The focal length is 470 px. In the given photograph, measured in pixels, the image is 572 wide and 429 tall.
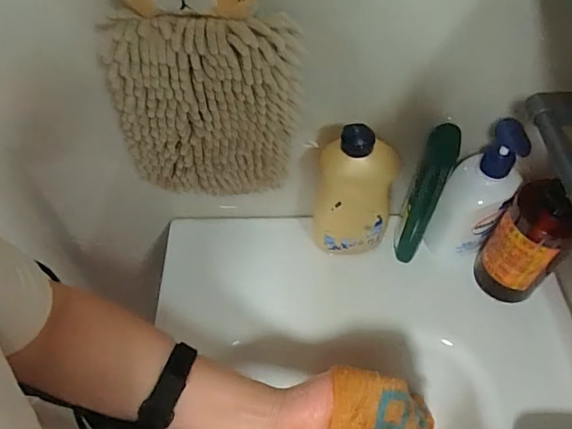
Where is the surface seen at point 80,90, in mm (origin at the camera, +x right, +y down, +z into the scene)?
(-216, -131, 498)

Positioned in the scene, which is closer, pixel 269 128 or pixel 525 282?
pixel 269 128

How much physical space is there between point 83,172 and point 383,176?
1.227 feet

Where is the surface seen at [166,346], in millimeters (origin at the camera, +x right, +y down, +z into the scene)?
(-100, 110, 396)

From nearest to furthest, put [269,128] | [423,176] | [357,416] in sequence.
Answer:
[357,416]
[269,128]
[423,176]

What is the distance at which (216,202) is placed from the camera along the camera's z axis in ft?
2.098

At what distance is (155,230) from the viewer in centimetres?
66.3

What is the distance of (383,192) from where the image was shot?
0.506 m

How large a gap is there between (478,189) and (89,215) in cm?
49.7

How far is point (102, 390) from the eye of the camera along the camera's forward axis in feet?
1.186

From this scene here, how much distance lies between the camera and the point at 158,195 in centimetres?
62.3

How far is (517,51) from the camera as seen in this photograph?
458 mm

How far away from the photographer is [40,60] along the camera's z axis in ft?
1.540

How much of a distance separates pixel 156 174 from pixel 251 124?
0.423 feet

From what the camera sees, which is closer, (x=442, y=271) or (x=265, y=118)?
(x=265, y=118)

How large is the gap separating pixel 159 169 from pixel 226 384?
0.221 meters

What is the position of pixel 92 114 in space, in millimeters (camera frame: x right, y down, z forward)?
(-215, -111, 524)

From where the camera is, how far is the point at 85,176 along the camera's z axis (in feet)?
1.978

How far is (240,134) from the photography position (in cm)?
43.6

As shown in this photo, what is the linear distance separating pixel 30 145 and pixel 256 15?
1.168 feet

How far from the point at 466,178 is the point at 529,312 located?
0.191 meters

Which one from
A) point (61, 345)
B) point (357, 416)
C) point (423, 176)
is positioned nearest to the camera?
point (61, 345)

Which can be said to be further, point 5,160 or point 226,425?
point 5,160
